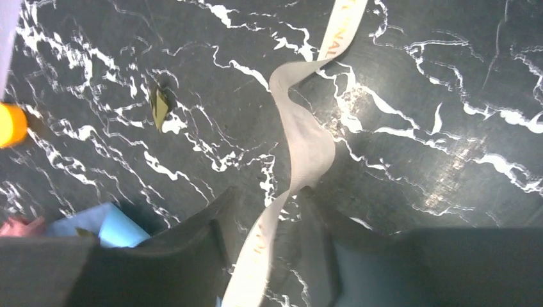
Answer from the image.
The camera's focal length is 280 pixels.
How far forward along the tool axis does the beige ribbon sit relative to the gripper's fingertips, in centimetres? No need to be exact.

The remaining forward travel before the fingers are even with the beige ribbon is 7cm.

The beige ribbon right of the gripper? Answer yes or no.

yes

